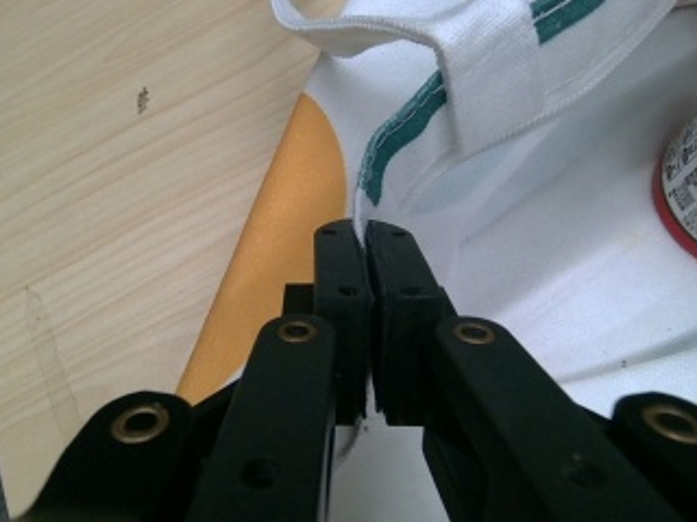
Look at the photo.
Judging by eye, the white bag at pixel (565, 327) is 16.3 centimetres from the camera.
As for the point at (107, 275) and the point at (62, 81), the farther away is the point at (62, 81).
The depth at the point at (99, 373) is 18.4 centimetres.
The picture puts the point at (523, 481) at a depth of 5.1 centimetres.
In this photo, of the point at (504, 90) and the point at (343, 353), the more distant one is the point at (504, 90).
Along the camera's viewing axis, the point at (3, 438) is 18.0 centimetres out.
